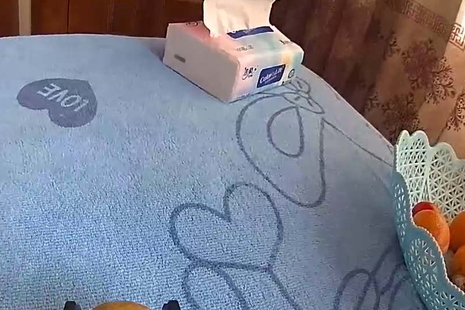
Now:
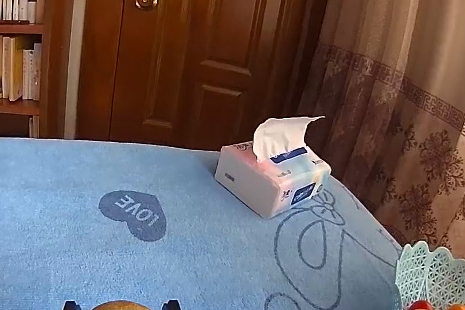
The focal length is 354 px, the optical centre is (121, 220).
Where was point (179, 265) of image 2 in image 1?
[108, 151]
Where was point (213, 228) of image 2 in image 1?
[156, 110]
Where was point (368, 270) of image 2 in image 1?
[358, 162]
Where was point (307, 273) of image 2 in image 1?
[280, 160]
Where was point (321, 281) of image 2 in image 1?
[300, 170]
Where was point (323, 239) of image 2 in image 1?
[299, 125]
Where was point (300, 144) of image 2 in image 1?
[264, 23]
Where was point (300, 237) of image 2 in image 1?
[270, 121]
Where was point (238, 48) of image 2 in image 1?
out of view
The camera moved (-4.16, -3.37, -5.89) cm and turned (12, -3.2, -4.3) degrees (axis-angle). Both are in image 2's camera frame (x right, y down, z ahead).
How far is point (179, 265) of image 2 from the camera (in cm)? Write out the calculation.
Same point in image 1: (108, 151)
Lens distortion: small
Corrected for the turn = (108, 151) rotated by (-12, 3.2, 4.3) degrees = (130, 226)
Shift in x = 130 − 179 = -49 px
Pixels from centre = 130 − 121 = 9 px
Depth = (focal length × move right − pixels from centre × move ahead) ÷ shift = (354 × (-4.16) − 9 × (-5.89)) ÷ (-49) = (-1472.64 − (-53.01)) ÷ (-49) = -1419.63 ÷ (-49) = 29.0 cm
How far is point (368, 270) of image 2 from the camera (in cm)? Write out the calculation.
Same point in image 1: (358, 162)
Lens distortion: too large to triangulate
Estimated depth ≈ 30.5 cm
